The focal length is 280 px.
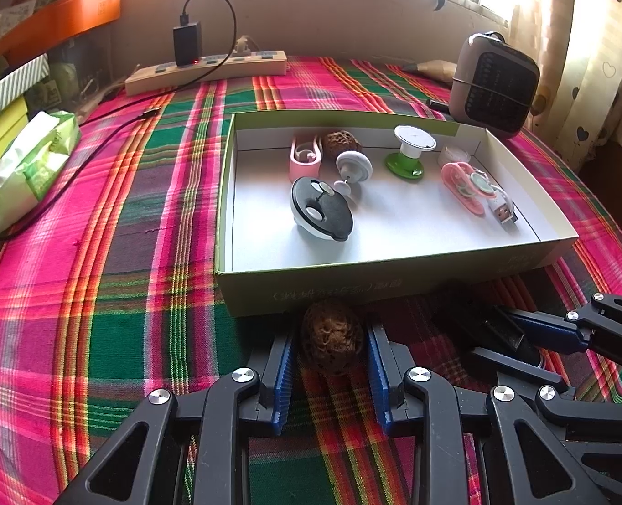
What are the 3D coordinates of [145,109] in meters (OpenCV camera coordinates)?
(-0.210, -0.177, 0.273)

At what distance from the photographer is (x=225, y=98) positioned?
288 mm

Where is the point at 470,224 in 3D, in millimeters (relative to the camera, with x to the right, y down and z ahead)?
(116, -20, 181)

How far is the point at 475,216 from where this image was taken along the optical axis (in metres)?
0.187

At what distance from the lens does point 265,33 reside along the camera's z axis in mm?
420

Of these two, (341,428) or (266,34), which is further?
(266,34)

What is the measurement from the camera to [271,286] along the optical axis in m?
0.108

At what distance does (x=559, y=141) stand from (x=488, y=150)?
2.579 ft

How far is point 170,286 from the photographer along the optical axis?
13.7 centimetres

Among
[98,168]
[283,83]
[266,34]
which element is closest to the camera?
[98,168]

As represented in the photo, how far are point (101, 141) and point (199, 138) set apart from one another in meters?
0.131

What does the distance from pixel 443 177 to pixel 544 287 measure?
12.1 centimetres

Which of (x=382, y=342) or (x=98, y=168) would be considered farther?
(x=98, y=168)

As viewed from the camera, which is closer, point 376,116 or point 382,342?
point 382,342

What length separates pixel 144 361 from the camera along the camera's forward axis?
111 millimetres

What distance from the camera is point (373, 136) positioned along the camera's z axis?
21.8 centimetres

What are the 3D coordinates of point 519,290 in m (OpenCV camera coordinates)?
(0.140, 0.026, 0.150)

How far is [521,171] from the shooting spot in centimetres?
18.8

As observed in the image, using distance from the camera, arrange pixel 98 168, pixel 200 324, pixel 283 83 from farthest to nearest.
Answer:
pixel 283 83 → pixel 98 168 → pixel 200 324

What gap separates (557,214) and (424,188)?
0.116 m

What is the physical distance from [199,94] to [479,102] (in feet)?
1.170

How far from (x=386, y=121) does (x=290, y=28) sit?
0.404m

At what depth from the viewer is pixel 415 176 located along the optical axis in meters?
0.202
